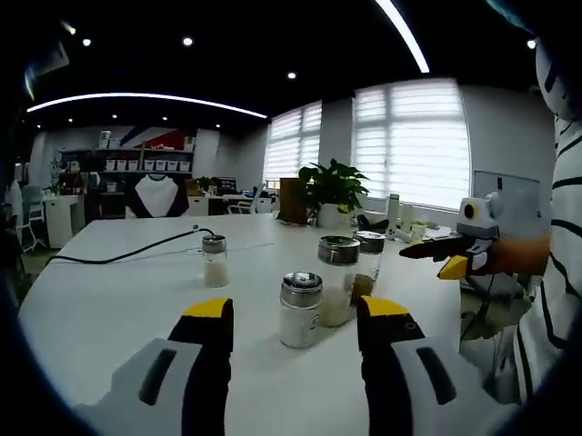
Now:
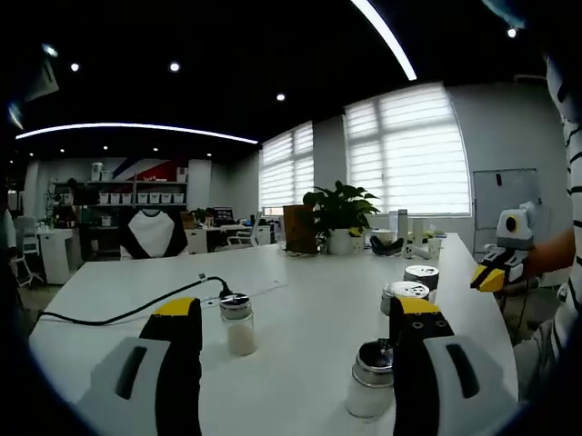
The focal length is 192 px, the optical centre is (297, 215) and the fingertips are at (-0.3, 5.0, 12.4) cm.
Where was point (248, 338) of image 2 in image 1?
[222, 273]
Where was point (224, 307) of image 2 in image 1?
[204, 242]
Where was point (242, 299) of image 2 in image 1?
[219, 238]
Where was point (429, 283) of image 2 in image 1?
[373, 245]
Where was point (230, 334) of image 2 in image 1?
[206, 267]
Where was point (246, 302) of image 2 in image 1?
[222, 240]
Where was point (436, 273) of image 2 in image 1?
[381, 238]
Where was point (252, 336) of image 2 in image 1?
[225, 272]
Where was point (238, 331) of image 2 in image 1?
[213, 263]
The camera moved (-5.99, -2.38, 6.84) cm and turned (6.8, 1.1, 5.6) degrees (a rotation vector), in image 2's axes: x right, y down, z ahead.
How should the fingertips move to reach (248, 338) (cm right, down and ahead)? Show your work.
Same point in image 1: (222, 273)
Lens distortion: too large to triangulate
Depth by eye ~ 22.0 cm
Right of the camera ~ -6.7 cm
Down from the camera ~ 17.0 cm
From the fingertips = (right, down, depth) - fingertips = (-6.7, 17.0, 22.0) - (-0.3, 5.0, 12.4) = (-6.4, 12.0, 9.6) cm
Would closing now pinch that exact spot? no
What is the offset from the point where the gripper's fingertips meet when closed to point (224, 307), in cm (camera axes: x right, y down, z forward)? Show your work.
Same point in image 1: (204, 242)
Lens distortion: too large to triangulate
Depth by eye ~ 21.5 cm
Right of the camera ~ -9.5 cm
Down from the camera ~ 11.9 cm
From the fingertips = (right, down, depth) - fingertips = (-9.5, 11.9, 21.5) - (-0.3, 5.0, 12.4) = (-9.2, 6.9, 9.1) cm
Would closing now pinch that exact spot? no
